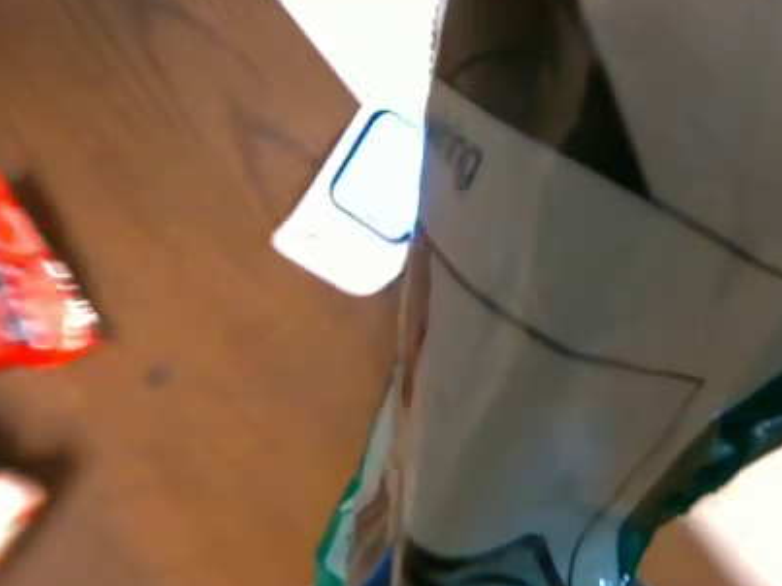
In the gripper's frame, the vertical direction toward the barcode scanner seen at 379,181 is down.
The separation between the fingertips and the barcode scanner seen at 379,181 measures 382 mm.
